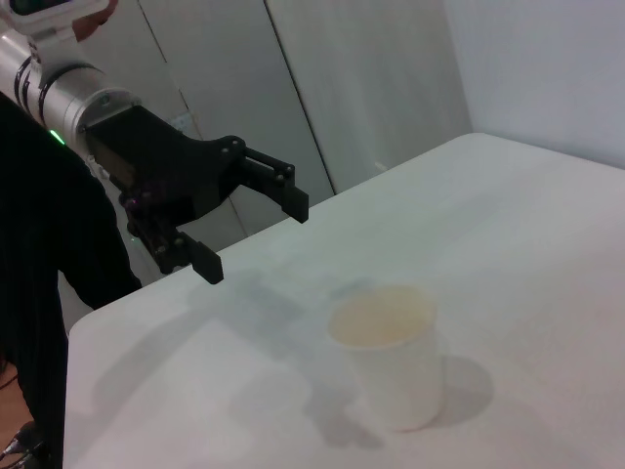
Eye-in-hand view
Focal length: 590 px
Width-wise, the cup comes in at 6.2 cm.
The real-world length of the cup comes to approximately 9.7 cm.
